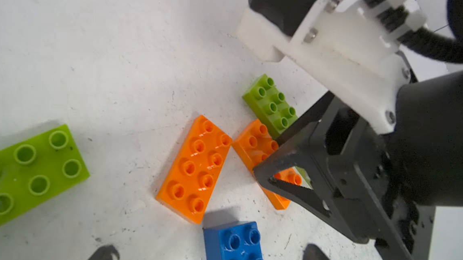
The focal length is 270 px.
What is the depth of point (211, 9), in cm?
24.9
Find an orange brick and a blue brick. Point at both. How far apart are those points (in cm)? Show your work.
Orange brick: pixel (185, 194), depth ≈ 16.8 cm
Blue brick: pixel (233, 251), depth ≈ 16.7 cm
Difference across the image ≈ 4.4 cm
Depth difference = 16.8 − 16.7 = 0.1 cm
Straight-line distance = √(difference across the image² + depth difference²) = √(4.4² + 0.1²) = 4.4 cm
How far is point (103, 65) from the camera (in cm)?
18.2
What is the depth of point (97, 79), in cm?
17.7
